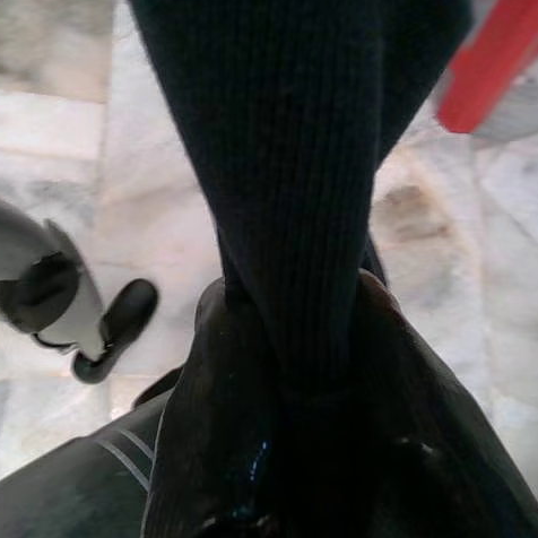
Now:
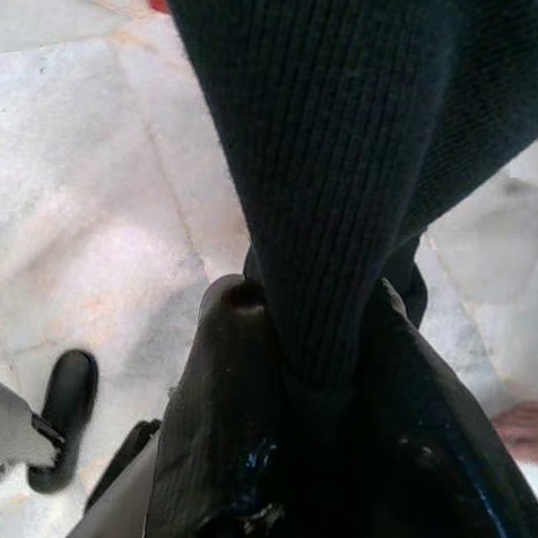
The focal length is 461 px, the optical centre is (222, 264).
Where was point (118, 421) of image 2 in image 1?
[157, 352]
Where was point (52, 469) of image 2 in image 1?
[94, 363]
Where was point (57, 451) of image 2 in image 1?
[104, 351]
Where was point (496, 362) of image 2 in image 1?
hidden
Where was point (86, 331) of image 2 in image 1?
[162, 270]
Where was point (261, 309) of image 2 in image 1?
on the gripper
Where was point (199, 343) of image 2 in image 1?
on the gripper
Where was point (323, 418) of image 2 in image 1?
on the gripper
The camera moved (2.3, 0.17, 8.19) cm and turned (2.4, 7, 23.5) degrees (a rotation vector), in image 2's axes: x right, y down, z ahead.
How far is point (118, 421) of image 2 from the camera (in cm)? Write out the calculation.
Match in image 1: (157, 352)
Lens distortion: small
Corrected for the turn = (157, 352) rotated by (-2.4, -7, -23.5) degrees = (145, 405)
Parallax in x = 145 − 118 = 27 px
Pixels from centre = 145 − 222 = -77 px
Depth = (focal length × move right − pixels from centre × move ahead) ÷ parallax = (461 × 2.3 − (-77) × 8.19) ÷ 27 = (1060.3 − (-630.63)) ÷ 27 = 1690.93 ÷ 27 = 62.6 cm
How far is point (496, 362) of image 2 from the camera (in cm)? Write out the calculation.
Match in image 1: hidden, so can't triangulate
Estimated depth ≈ 67.0 cm
